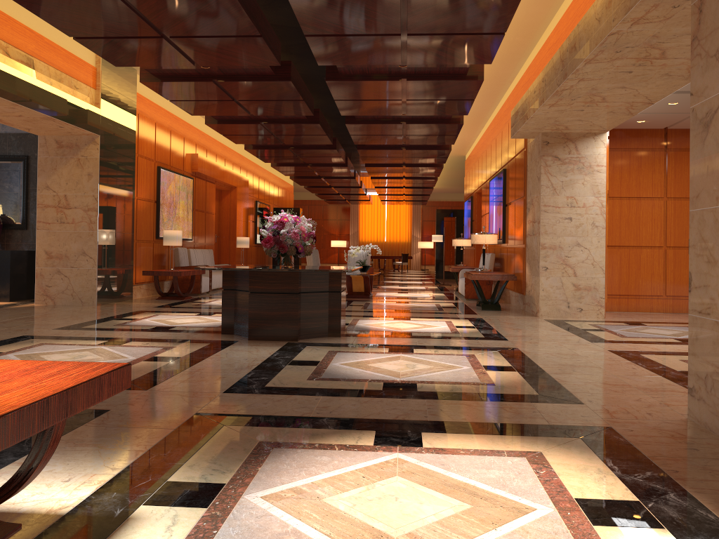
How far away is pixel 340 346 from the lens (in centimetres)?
609

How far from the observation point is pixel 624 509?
2.28 m

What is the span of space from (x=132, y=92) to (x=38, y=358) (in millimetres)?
7136

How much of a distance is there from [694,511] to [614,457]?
1.93 feet

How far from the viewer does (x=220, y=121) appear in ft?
38.2

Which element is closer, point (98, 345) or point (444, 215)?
point (98, 345)

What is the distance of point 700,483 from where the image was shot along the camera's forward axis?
8.37ft

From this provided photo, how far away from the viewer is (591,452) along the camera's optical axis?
2928 millimetres

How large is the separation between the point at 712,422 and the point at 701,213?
113cm

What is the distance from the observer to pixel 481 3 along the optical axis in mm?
5859

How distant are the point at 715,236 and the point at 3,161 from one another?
1155cm

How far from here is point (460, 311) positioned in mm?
9962

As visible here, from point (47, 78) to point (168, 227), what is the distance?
4.73 m

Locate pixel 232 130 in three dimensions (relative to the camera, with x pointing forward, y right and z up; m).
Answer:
(12.28, -2.50, 2.25)

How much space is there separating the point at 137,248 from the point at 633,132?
8.94 metres

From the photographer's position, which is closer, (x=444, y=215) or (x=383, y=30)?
(x=383, y=30)

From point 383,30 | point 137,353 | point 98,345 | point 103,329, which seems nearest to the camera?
point 137,353

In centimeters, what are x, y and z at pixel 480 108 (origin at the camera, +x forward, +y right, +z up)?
(1392, 271, 305)

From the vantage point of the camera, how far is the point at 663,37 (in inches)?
202

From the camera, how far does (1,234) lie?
1107cm

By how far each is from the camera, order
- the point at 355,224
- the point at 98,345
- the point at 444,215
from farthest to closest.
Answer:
the point at 355,224 > the point at 444,215 > the point at 98,345

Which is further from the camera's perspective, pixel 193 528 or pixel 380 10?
pixel 380 10

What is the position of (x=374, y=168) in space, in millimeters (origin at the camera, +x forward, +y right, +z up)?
(17425, 423, 2145)
